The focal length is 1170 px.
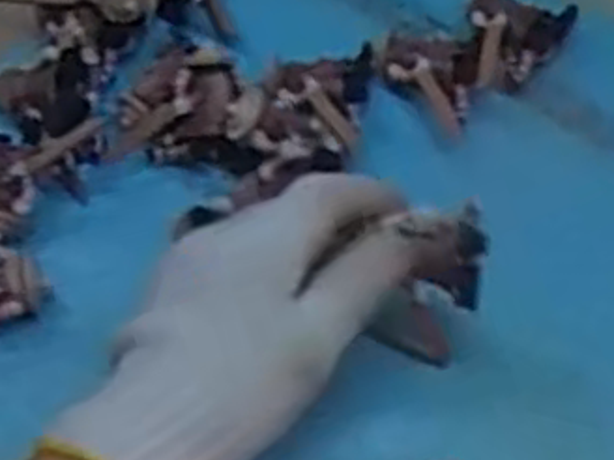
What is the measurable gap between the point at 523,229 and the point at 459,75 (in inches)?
3.51

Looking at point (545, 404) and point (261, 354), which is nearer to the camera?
point (261, 354)

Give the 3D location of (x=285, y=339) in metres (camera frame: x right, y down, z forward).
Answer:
(-0.008, 0.042, 0.456)

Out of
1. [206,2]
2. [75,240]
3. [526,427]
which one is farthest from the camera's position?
[206,2]

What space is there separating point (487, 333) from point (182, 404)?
17.3cm

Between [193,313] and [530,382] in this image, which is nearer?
[193,313]

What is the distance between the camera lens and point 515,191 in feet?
1.971

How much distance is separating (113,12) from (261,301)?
0.232 meters

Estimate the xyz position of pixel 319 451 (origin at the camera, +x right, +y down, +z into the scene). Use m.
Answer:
(0.006, 0.096, 0.514)

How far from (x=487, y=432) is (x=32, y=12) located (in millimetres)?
344

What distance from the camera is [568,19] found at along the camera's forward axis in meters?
0.635

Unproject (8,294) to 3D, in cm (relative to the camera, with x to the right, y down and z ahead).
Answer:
(-13.3, 2.9, 54.6)

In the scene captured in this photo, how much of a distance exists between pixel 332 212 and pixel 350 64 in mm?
157

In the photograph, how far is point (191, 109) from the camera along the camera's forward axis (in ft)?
1.939

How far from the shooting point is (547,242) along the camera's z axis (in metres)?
0.581

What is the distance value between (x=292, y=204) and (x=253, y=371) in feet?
0.233

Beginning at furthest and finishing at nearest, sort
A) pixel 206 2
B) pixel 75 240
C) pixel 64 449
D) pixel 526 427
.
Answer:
pixel 206 2
pixel 75 240
pixel 526 427
pixel 64 449

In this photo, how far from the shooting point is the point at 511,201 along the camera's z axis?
0.599 metres

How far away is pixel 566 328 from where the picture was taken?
548 millimetres

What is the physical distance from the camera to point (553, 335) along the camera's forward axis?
0.546 m

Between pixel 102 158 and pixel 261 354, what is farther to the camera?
pixel 102 158

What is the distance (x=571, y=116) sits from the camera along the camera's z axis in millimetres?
610

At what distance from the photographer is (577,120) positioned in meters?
0.609
